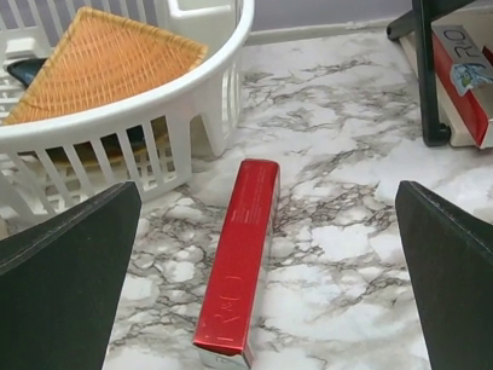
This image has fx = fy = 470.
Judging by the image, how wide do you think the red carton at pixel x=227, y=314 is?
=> 43 millimetres.
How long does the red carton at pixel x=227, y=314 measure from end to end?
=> 190 millimetres.
